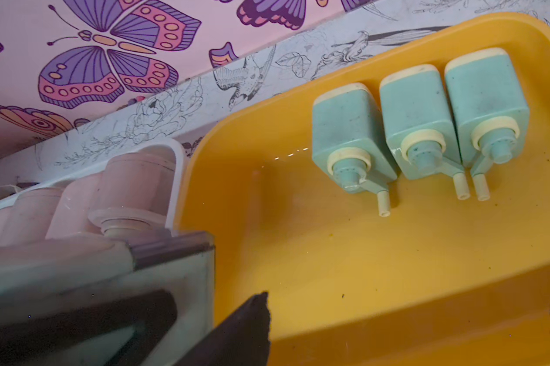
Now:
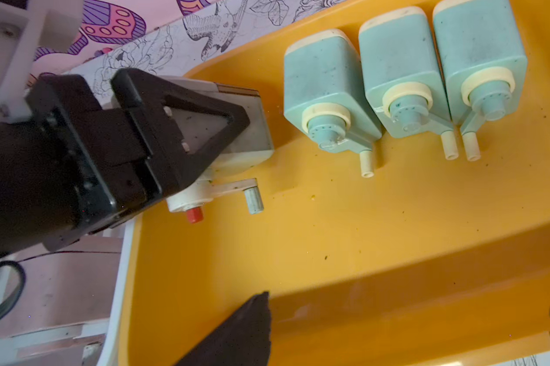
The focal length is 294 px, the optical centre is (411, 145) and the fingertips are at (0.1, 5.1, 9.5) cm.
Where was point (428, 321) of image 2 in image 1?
[442, 359]
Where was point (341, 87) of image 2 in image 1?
[364, 134]
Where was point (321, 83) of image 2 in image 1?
[346, 130]
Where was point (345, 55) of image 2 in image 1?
[368, 106]
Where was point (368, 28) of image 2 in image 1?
[388, 82]
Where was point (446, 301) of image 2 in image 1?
[459, 339]
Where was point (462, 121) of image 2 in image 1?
[472, 164]
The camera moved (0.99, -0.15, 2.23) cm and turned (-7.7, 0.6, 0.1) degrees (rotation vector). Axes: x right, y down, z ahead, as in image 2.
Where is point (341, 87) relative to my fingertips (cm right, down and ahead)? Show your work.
In image 1: (364, 134)
Lens distortion: small
With the camera's turn undone = (364, 134) rotated by (7.7, -0.6, -0.1) degrees = (360, 94)
Parallax in x = 360 - 341 = 19 px
Pixels from centre = 360 - 411 = -51 px
Depth = (focal length * move right - pixels from centre * move ahead) / parallax = (294 * 0.99 - (-51) * 2.23) / 19 = (291.06 - (-113.73)) / 19 = 404.79 / 19 = 21.3 cm
Right of the camera ~ -5.1 cm
Down from the camera ~ -3.9 cm
From the fingertips = (right, down, depth) - fingertips = (-5.1, -3.9, 21.3) - (0.1, 5.1, 9.5) = (-5.2, -9.0, 11.8) cm
Would closing now pinch that exact spot? no
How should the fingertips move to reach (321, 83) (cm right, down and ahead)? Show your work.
In image 1: (346, 130)
Lens distortion: small
With the camera's turn undone = (346, 130) rotated by (7.7, -0.6, -0.1) degrees = (342, 90)
Parallax in x = 342 - 321 = 21 px
Pixels from centre = 342 - 411 = -69 px
Depth = (focal length * move right - pixels from centre * move ahead) / parallax = (294 * 0.99 - (-69) * 2.23) / 21 = (291.06 - (-153.87)) / 21 = 444.93 / 21 = 21.2 cm
Right of the camera ~ -6.5 cm
Down from the camera ~ -4.1 cm
From the fingertips = (right, down, depth) - fingertips = (-6.5, -4.1, 21.2) - (0.1, 5.1, 9.5) = (-6.6, -9.2, 11.7) cm
Would closing now pinch that exact spot? no
